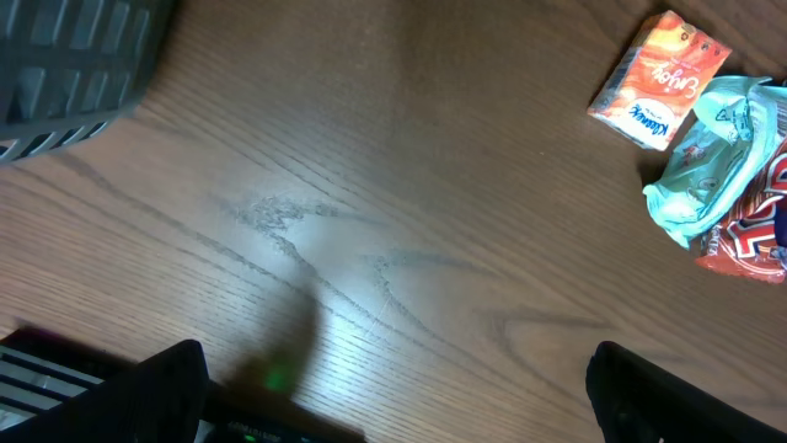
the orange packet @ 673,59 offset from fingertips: right by 0.18 m / up by 0.05 m / forward by 0.20 m
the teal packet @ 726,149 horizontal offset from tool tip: right by 0.22 m
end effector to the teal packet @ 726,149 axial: 0.19 m
